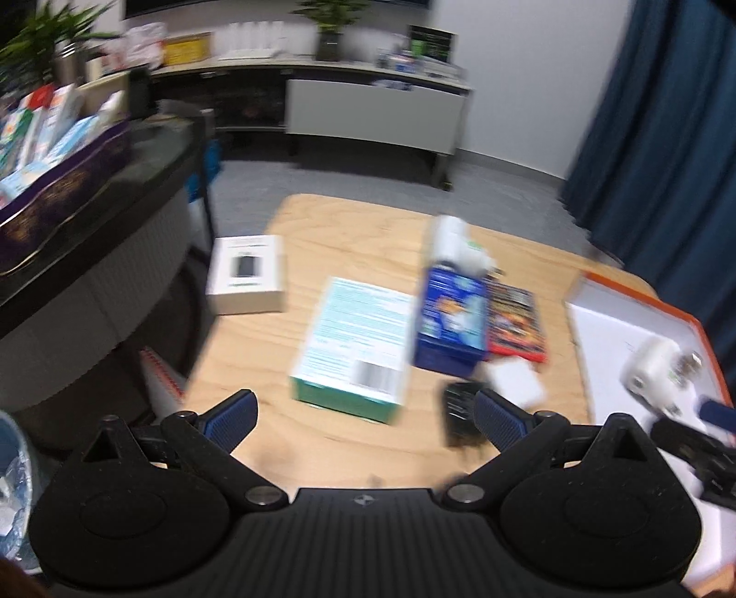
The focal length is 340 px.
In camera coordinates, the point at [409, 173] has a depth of 134.3 centimetres.
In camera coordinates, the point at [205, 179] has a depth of 58.5 centimetres.
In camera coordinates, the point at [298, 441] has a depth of 21.0 centimetres.
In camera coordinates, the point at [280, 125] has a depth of 109.3 centimetres.
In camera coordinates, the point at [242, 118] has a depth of 109.5 centimetres.
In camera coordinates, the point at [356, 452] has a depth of 21.3 centimetres.
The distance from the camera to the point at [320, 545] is 4.6 centimetres.
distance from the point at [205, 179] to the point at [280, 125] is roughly 66.5 centimetres
